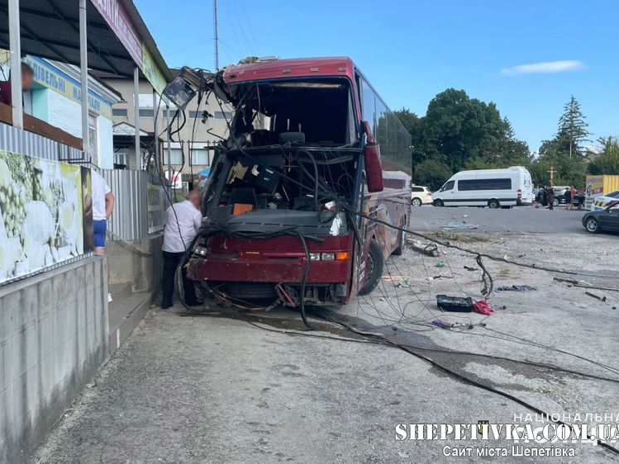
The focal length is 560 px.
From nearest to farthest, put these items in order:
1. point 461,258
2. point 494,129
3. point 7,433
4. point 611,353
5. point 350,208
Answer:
point 7,433
point 611,353
point 350,208
point 461,258
point 494,129

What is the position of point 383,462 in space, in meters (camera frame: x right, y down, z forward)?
(0.48, 1.50, 3.62)

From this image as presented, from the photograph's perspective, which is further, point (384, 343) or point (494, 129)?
point (494, 129)

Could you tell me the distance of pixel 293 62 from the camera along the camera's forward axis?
25.5 feet

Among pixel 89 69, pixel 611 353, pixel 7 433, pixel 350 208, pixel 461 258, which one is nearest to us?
pixel 7 433

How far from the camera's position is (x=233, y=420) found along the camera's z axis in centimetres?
414

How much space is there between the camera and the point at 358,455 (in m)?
3.69

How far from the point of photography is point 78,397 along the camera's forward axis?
445cm

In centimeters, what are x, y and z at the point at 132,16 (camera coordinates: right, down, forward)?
(-221, -269, 692)

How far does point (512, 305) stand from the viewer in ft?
28.0

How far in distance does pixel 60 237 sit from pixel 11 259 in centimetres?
87

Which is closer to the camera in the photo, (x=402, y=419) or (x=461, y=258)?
(x=402, y=419)

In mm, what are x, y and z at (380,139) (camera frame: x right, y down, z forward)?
(1239, -1622, 9714)

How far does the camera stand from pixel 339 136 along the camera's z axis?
9090 mm

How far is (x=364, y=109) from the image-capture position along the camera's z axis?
8327mm

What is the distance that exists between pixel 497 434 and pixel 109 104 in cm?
1398

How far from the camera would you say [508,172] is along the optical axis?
37.9 metres

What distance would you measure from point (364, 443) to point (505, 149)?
6915 centimetres

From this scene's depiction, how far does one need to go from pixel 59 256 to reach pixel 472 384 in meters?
3.66

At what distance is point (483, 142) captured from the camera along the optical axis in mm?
64072

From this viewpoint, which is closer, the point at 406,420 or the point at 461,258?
the point at 406,420

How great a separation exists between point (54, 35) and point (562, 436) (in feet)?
23.6

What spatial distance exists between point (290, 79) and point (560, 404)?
17.1 feet
